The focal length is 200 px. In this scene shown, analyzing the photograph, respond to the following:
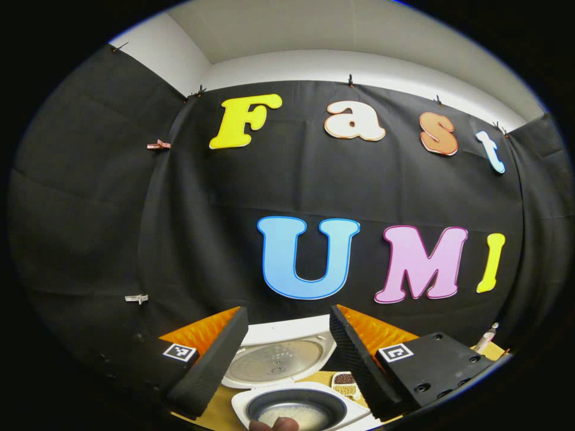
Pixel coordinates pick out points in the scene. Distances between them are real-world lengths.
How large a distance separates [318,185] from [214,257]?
447 millimetres

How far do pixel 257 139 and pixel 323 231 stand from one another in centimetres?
46.1

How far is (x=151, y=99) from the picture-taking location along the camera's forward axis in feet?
1.83

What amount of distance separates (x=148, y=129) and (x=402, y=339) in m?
1.01

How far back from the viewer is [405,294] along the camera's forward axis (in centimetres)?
50.4

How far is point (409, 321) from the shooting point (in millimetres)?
476

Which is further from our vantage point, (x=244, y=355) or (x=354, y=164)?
(x=354, y=164)

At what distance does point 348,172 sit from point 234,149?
17.18 inches

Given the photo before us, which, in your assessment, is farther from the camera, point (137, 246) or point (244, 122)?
point (244, 122)

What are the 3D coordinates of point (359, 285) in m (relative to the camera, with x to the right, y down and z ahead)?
(0.227, 0.251, 0.539)

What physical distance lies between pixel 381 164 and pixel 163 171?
86.9cm

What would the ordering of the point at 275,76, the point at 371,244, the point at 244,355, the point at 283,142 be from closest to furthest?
the point at 244,355 < the point at 371,244 < the point at 283,142 < the point at 275,76

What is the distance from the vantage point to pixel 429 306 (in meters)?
0.47

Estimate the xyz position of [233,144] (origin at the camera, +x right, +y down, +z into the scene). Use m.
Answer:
(-0.212, -0.318, 0.688)

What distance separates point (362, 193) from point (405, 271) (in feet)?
1.08

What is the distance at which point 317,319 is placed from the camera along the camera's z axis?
0.878 ft

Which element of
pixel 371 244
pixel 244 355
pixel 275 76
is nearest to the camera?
pixel 244 355

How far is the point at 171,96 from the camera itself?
675 mm

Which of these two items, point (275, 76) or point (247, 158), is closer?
point (247, 158)

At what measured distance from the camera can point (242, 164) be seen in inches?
26.13

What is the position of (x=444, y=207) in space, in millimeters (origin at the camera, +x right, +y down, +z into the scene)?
(561, -37, 518)

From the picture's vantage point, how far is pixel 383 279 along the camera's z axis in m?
0.53

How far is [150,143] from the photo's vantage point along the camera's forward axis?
63.0 cm
